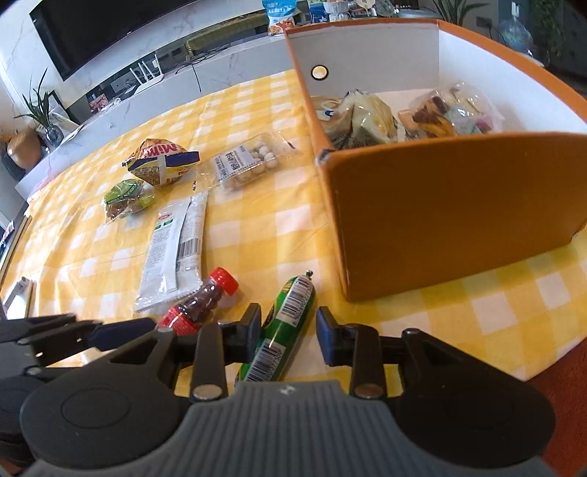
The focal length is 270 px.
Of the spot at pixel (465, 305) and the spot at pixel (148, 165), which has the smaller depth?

spot at pixel (465, 305)

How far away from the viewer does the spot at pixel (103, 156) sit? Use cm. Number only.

46.7

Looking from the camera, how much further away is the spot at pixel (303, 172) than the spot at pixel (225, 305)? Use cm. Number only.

6.3

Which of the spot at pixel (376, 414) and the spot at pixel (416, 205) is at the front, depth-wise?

spot at pixel (376, 414)

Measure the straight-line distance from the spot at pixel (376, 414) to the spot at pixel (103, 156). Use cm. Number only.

63.3

